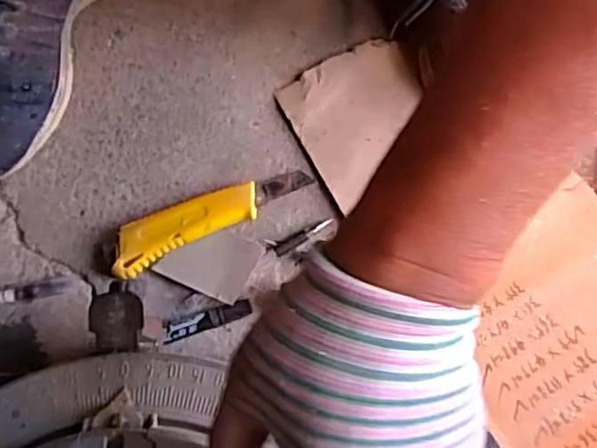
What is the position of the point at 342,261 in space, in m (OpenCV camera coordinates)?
(0.017, 0.015, 0.254)

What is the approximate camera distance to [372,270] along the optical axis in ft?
0.808

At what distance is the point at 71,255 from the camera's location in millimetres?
529

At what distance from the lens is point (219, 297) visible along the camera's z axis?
500 mm

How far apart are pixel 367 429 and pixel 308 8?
1.468 feet

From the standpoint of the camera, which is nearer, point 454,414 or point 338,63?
point 454,414

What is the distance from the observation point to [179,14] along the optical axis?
1.955 feet

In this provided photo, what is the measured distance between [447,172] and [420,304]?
0.053 m

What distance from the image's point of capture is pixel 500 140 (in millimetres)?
229

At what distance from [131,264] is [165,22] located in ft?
0.761

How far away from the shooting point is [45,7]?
527 mm

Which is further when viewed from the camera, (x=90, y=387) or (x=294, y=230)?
(x=294, y=230)

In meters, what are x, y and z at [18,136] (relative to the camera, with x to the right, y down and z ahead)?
(-0.228, -0.071, 0.530)

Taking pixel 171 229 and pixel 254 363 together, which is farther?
pixel 171 229

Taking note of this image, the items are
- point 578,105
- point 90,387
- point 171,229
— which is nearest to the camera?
point 578,105

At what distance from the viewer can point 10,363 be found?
501 millimetres

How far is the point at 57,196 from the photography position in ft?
1.783

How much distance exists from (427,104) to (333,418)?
0.127 m

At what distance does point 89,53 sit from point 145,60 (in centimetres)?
5.1

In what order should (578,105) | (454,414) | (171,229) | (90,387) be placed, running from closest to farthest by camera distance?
1. (578,105)
2. (454,414)
3. (90,387)
4. (171,229)

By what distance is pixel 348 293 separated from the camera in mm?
247

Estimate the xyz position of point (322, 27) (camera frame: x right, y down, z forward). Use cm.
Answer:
(2.2, -18.2, 58.9)

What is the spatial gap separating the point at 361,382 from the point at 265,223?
29.5 centimetres
